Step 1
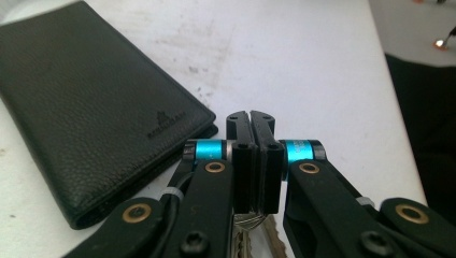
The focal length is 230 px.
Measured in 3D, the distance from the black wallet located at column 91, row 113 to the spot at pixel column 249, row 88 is 11.2 centimetres.
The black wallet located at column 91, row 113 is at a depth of 14.3 centimetres.
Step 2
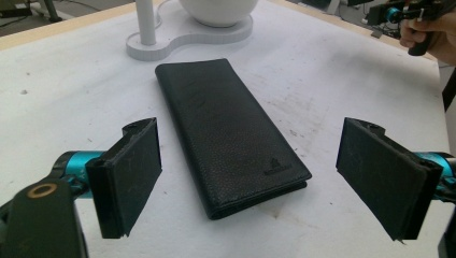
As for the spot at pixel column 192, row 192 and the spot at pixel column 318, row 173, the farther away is the spot at pixel column 318, row 173.
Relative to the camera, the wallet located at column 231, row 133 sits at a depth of 21.6 centimetres.
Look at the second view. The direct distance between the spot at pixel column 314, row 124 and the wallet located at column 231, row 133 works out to 11.2 centimetres.
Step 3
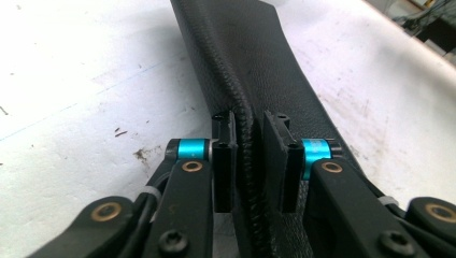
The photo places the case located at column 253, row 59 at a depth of 16.6 centimetres.
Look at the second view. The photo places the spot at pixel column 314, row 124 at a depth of 27.1 centimetres.
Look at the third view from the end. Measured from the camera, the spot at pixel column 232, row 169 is 7.4 centimetres away.
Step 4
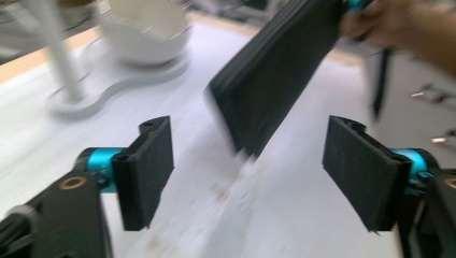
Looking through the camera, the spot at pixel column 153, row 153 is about 8.5 centimetres away.
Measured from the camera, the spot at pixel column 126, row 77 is 33.9 centimetres away.
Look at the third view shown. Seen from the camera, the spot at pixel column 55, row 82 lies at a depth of 11.3 centimetres.
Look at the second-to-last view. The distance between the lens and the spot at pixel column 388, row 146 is 19.2 centimetres.
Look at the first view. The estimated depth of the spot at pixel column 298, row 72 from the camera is 20.0 centimetres.
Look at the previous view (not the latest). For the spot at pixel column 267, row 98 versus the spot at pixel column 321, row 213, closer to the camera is the spot at pixel column 321, row 213.
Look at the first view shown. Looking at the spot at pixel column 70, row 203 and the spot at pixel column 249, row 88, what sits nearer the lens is the spot at pixel column 70, row 203.
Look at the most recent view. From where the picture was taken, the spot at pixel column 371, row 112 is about 39.1 centimetres away.
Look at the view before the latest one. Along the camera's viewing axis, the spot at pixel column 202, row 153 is 8.2 centimetres out.
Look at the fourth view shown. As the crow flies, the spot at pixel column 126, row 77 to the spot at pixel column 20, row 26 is 208.2 centimetres.
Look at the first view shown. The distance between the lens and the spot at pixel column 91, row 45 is 18.0 centimetres.
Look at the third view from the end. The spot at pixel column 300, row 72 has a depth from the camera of 34.7 centimetres.
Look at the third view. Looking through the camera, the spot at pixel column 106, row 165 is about 10.1 centimetres away.
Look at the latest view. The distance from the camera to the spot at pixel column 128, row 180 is 7.3 centimetres.
